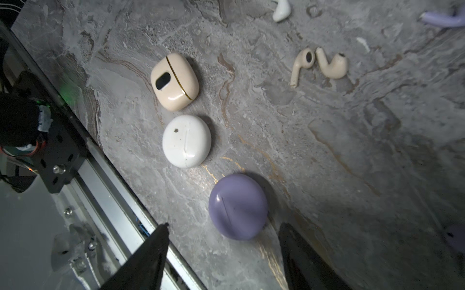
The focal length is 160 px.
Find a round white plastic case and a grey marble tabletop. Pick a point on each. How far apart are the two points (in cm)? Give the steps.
Round white plastic case: at (186, 141), depth: about 14.8 cm
Grey marble tabletop: at (352, 150), depth: about 12.8 cm
Offset in the image plane: about 13.6 cm
Depth offset = 14.8 - 12.8 = 2.0 cm
Distance = sqrt(offset in the image plane^2 + depth offset^2) = sqrt(13.6^2 + 2.0^2) = 13.7 cm
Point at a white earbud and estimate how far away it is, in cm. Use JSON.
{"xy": [281, 11], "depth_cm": 14.8}
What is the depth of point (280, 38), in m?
0.16
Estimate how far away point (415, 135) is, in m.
0.12
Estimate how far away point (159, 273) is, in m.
0.08
